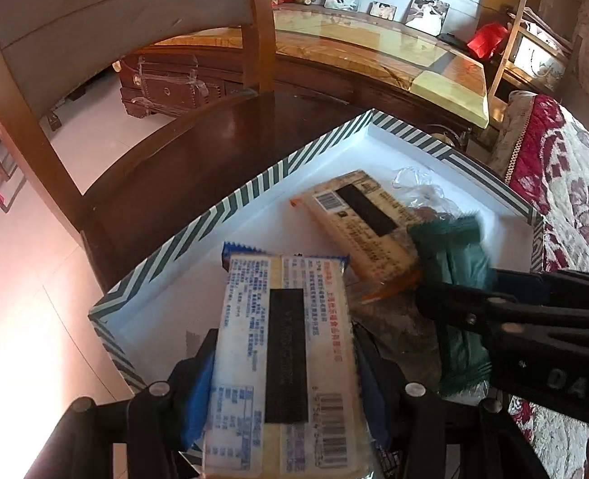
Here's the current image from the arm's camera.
How far does the spot at pixel (381, 215) sit from the spot at pixel (434, 286) in mm? Reply in plain English. -> Roughly 73 mm in a straight line.
what is the distance from camera to the spot at pixel (403, 45) minus the distance to the spot at pixel (434, 286)
(Unit: mm) Reply in plain English. -> by 544 mm
What is the depth value of the spot at pixel (261, 288) in mm? Reply in plain English. -> About 118 mm from the camera.
depth from camera for the spot at pixel (423, 322)
(Unit: mm) Reply in plain English. -> Estimated at 137 mm.
